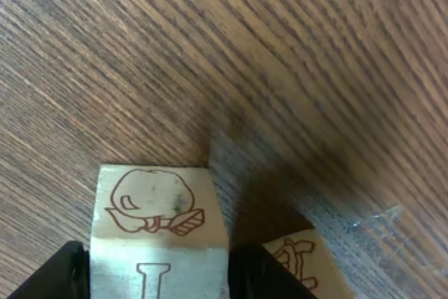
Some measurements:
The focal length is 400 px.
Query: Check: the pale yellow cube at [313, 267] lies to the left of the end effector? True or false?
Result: False.
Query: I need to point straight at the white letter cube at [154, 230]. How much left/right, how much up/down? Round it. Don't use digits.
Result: Zero centimetres left / one centimetre up.
